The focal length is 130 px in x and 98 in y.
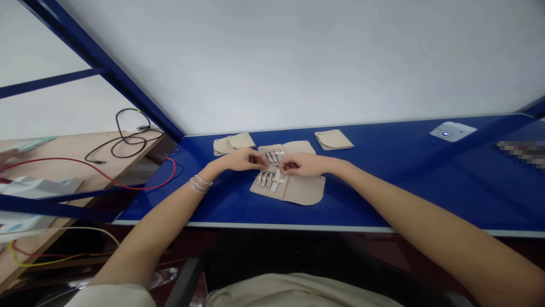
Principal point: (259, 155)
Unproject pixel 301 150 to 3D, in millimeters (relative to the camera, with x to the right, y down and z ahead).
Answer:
(124, -20, 394)

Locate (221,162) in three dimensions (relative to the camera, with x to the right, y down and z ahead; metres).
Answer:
(-0.085, 0.023, 0.303)

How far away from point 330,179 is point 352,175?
0.070m

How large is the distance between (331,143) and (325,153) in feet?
0.144

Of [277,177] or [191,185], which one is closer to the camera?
[191,185]

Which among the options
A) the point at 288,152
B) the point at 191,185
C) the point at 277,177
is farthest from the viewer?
the point at 288,152

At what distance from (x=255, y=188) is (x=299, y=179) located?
0.107 m

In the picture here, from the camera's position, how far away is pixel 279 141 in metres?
0.431

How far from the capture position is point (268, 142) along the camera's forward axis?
43.6 cm

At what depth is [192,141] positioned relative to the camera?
625 mm

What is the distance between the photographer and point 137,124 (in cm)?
52.0

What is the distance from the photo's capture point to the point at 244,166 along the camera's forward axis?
0.310 meters

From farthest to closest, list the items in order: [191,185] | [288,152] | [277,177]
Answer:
[288,152], [277,177], [191,185]

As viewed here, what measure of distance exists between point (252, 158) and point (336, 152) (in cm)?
23.8

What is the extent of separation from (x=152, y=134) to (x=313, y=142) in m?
0.585

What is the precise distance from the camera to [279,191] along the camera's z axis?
30.3 centimetres

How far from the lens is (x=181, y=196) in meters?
0.267

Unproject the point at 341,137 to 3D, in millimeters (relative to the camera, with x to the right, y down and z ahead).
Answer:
(242, -69, 398)

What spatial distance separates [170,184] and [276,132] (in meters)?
0.400

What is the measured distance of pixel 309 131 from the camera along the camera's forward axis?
0.449 metres

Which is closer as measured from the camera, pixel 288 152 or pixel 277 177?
pixel 277 177

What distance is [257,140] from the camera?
1.481 ft
